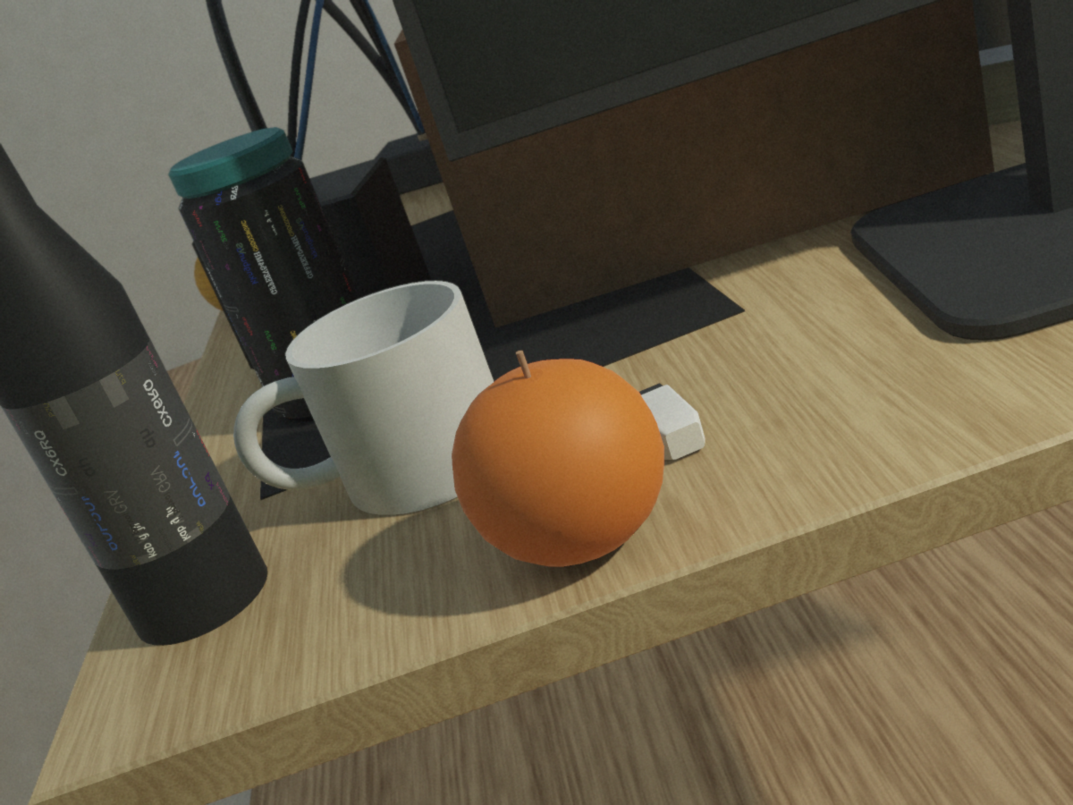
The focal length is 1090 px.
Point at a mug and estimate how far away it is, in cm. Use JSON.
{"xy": [378, 397], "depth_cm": 45.5}
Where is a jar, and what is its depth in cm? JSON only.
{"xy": [263, 246], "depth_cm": 55.6}
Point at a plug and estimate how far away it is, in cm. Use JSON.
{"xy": [674, 421], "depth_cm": 44.7}
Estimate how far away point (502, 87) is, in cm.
47.8
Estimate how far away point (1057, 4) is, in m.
0.48
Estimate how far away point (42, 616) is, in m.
1.02
